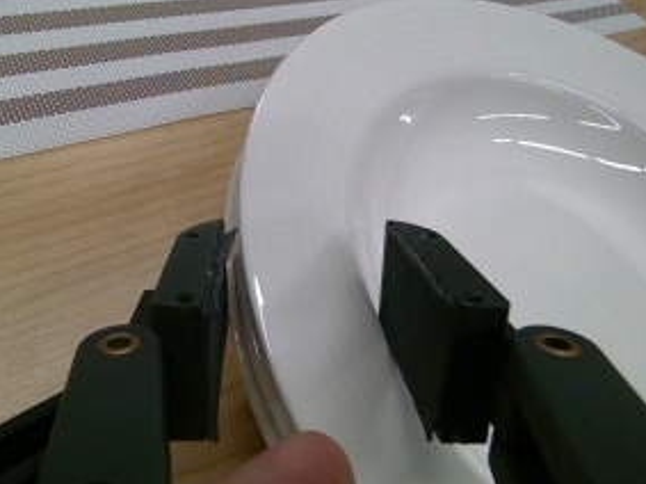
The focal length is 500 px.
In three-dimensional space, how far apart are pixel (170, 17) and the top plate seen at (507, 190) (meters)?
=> About 0.155m
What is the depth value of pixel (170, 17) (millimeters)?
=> About 207mm
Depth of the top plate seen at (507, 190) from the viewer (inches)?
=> About 6.9in
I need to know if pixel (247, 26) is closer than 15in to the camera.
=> Yes
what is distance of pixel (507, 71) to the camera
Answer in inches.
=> About 6.7in
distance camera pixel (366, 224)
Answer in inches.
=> About 4.6in
